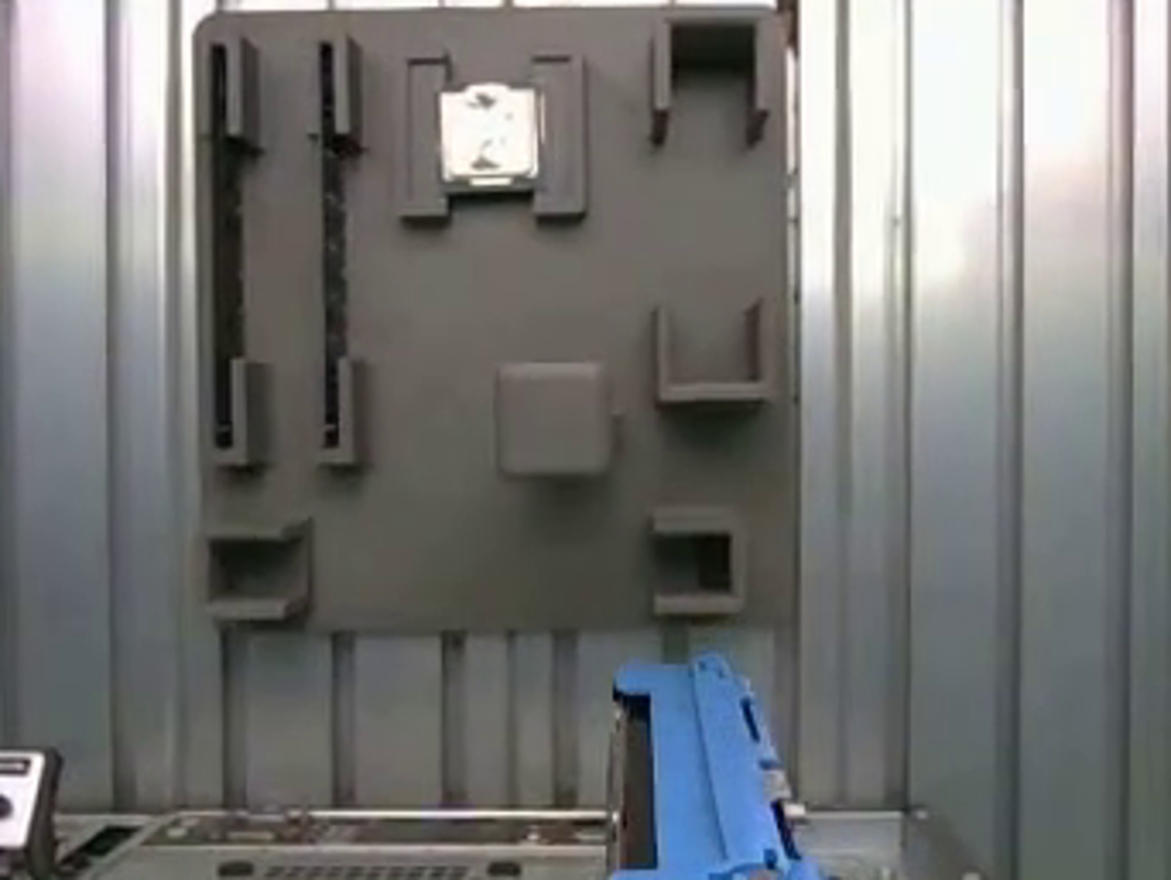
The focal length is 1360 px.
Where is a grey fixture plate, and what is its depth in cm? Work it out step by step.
Position in the image: (487, 320)
Edges: (494, 8), (494, 631)
Span in the image = 631 - 8 = 623 px
Actual span ~ 21.9 cm
Distance = focal length * actual span / span in the image = 1360 * 21.9 / 623 = 47.8 cm
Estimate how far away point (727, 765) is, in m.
0.19
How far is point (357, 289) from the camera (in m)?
0.47
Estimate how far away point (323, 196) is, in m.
0.45
